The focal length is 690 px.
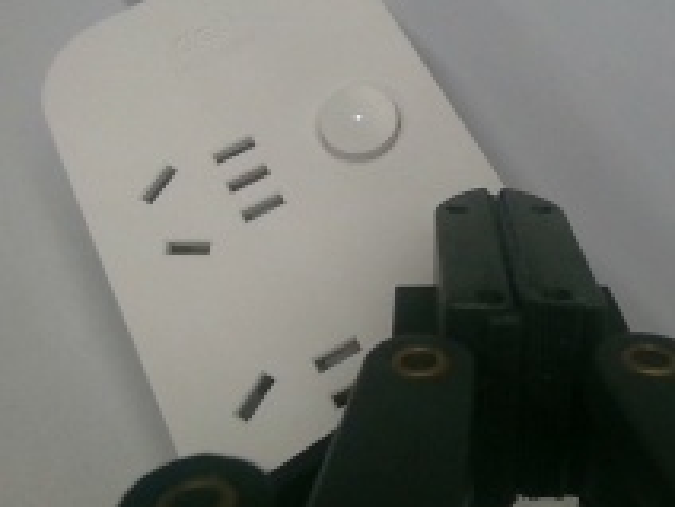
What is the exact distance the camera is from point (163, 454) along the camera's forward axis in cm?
14.3

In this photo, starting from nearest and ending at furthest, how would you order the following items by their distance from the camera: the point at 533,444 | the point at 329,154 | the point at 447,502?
1. the point at 447,502
2. the point at 533,444
3. the point at 329,154

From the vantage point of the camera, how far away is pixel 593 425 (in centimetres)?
6.9

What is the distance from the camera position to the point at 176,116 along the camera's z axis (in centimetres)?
13.0

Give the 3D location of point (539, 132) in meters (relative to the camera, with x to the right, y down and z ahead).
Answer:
(0.047, -0.028, 0.154)

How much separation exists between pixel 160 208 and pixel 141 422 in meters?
0.047

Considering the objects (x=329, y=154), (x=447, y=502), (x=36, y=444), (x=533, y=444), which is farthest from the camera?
(x=36, y=444)

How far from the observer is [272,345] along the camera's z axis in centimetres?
11.4

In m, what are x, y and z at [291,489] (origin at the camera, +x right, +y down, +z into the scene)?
(-0.004, 0.022, 0.066)

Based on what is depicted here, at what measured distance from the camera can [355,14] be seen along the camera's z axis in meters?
0.132

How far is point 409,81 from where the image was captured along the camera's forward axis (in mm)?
126

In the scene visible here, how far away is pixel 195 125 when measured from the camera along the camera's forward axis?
12.8cm

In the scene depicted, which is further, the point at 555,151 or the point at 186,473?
the point at 555,151

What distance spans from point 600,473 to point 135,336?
77mm

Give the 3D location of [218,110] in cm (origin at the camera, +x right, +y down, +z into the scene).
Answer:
(-2.2, -2.6, 12.9)

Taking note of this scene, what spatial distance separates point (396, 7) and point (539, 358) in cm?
12.0

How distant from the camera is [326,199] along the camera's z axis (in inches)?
4.75

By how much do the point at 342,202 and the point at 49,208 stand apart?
0.078m

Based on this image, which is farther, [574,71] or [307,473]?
[574,71]

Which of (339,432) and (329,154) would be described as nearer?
(339,432)

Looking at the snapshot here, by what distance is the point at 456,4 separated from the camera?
0.167 metres

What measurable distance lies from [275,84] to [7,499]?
94 millimetres

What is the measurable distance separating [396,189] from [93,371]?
0.247 feet
